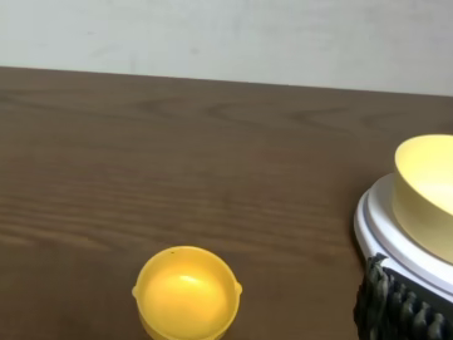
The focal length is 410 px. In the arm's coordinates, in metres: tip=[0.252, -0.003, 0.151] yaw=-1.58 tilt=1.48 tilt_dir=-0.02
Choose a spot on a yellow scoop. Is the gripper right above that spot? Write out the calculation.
Yellow scoop: pixel (186, 291)
Going straight down, the gripper lands: below the picture
Error right in the picture ~ 0.019 m
Error up in the picture ~ 0.119 m
Picture right, in the arm's axes = (cos(yaw), sin(yaw)) = (cos(-1.58), sin(-1.58)) = (-0.009, -1.000)
Picture up, in the arm's axes = (-sin(yaw), cos(yaw)) = (1.000, -0.009)
Move = error right * picture right + error up * picture up = 0.019 * (-0.009, -1.000) + 0.119 * (1.000, -0.009) = (0.119, -0.020) m
Target = tip + move = (0.252, -0.003) + (0.119, -0.020) = (0.371, -0.023) m
Distance to move = sqrt(0.119**2 + (-0.020)**2) = 0.121 m
Lined up (within 0.02 m)? 0.121 >= 0.02, so no
